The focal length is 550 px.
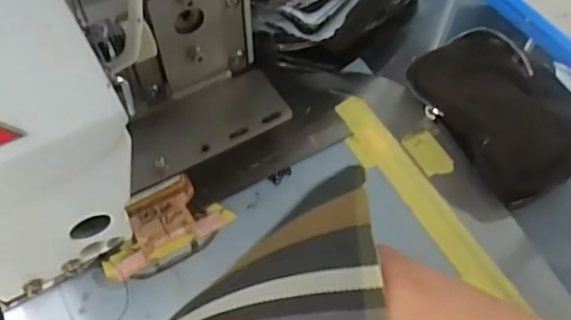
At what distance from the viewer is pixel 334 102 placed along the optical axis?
1.412 ft

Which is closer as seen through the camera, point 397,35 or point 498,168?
point 498,168

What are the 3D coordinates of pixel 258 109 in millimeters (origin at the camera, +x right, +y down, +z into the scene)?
(-18, -35, 382)

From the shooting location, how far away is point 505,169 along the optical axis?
377 millimetres

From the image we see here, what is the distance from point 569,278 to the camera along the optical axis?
0.354 meters

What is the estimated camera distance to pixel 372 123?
42.0cm

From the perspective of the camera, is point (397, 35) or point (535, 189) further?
point (397, 35)

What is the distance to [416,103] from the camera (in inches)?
16.96

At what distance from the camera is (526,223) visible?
378mm

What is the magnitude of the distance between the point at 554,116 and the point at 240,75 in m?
0.237

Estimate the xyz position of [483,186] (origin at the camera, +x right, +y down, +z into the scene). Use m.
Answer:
(0.145, 0.019, 0.389)

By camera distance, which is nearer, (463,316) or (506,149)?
(463,316)

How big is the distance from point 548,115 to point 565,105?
0.083 feet

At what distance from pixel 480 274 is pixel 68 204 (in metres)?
0.259

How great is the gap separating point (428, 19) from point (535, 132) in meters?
0.329

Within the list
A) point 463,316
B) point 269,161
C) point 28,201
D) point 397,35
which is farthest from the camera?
point 397,35

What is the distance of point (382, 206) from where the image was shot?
0.384 m

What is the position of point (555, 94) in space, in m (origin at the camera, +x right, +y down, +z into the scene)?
(0.216, -0.052, 0.421)

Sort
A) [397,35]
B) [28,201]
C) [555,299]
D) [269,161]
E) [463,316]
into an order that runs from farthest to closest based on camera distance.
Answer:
[397,35], [269,161], [555,299], [28,201], [463,316]

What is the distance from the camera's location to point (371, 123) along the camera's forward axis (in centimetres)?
41.9

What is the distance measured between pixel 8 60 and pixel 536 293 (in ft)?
1.075

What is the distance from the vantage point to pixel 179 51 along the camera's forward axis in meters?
0.354

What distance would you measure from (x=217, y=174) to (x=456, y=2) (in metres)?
0.411
